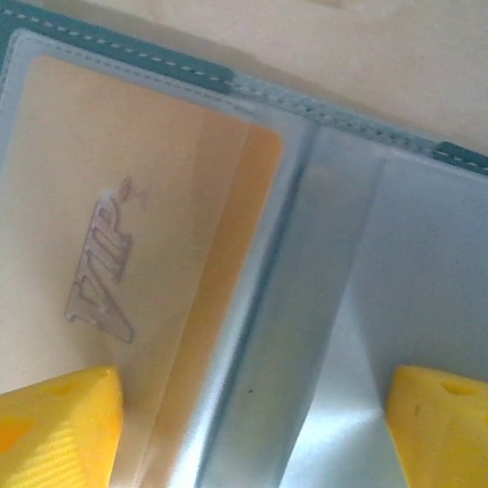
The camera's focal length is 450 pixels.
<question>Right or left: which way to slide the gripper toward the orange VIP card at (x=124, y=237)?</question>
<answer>Left, that's it.</answer>
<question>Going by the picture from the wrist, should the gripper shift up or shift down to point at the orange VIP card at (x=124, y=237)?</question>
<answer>Up from the camera's view.</answer>
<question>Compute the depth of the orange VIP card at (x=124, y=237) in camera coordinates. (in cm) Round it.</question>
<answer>Depth: 9 centimeters.</answer>
